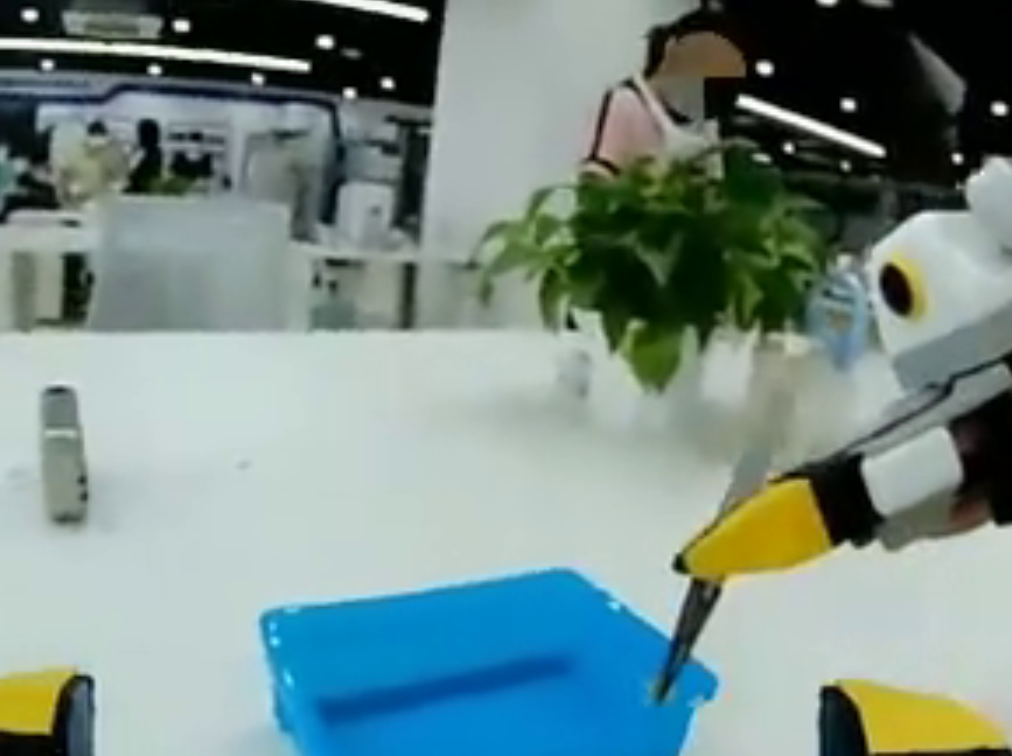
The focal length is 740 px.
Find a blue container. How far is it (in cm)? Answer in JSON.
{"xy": [460, 715], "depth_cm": 31.4}
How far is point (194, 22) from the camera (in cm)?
462.8
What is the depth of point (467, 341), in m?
1.233
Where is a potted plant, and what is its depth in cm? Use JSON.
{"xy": [670, 257], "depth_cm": 69.0}
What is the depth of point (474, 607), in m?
0.343
